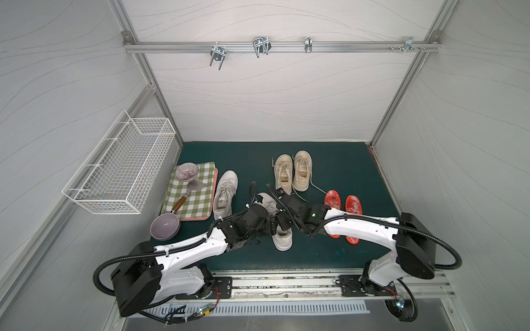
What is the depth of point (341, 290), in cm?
75.2
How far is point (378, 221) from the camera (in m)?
0.493
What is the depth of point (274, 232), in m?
0.732
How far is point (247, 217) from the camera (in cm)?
63.3
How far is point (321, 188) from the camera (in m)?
1.034
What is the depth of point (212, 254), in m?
0.544
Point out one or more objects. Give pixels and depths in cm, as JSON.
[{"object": "beige lace sneaker with laces", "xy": [303, 164], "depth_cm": 105.2}, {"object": "aluminium base rail", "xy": [251, 287], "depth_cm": 76.5}, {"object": "green checkered cloth", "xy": [199, 204], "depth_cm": 96.6}, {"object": "white slotted cable duct", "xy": [324, 308], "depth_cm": 71.7}]
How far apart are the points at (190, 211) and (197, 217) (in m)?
0.051
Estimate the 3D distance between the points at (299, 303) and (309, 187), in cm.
49.9
